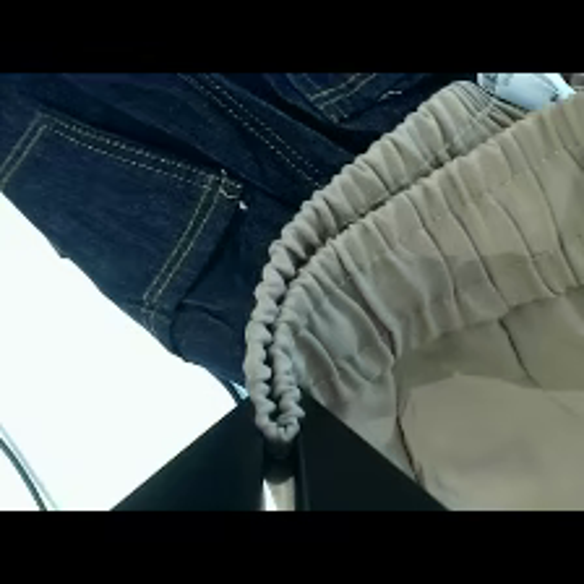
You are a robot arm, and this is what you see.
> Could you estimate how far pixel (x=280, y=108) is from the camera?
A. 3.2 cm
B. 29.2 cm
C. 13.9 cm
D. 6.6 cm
B
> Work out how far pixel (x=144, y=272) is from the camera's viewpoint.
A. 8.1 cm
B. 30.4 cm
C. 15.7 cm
B
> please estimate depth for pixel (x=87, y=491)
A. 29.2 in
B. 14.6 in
B
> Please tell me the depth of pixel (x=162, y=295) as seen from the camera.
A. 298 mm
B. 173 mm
A
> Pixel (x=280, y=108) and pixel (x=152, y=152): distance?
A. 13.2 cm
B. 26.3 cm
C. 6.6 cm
C
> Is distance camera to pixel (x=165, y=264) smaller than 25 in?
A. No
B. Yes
B
